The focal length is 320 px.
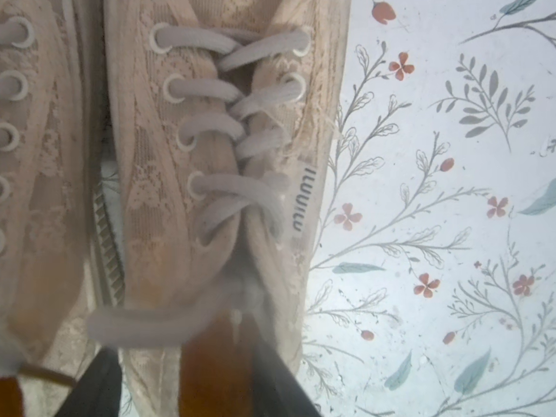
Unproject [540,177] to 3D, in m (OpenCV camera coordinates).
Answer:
(0.131, -0.017, 0.208)

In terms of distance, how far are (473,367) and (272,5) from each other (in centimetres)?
22.2

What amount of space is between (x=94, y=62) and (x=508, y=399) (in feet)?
0.943

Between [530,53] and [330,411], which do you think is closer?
[530,53]

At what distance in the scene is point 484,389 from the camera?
236 mm

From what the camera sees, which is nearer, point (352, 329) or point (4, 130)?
point (4, 130)

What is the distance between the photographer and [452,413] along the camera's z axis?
0.235 m

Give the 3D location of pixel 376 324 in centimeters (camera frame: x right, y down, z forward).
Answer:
(5.2, 6.0, 20.8)

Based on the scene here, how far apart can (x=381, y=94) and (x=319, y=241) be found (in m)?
0.076

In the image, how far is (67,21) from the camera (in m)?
0.094

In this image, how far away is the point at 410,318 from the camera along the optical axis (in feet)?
0.696

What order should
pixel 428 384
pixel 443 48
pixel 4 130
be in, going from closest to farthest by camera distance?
pixel 4 130 < pixel 443 48 < pixel 428 384

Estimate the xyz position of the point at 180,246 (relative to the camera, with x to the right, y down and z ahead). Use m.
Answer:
(-0.031, 0.011, 0.097)

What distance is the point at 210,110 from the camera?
102mm

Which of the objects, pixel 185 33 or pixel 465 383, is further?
pixel 465 383

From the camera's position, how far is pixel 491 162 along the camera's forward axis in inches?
7.83

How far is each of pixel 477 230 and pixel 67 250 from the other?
0.677 ft

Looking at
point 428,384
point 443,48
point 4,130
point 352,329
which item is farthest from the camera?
point 428,384

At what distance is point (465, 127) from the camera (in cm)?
19.0

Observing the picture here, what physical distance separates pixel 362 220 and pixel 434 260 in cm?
4.7

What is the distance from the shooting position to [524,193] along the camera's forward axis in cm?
20.8

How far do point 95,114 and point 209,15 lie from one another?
2.30 inches

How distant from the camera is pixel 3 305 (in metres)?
0.078
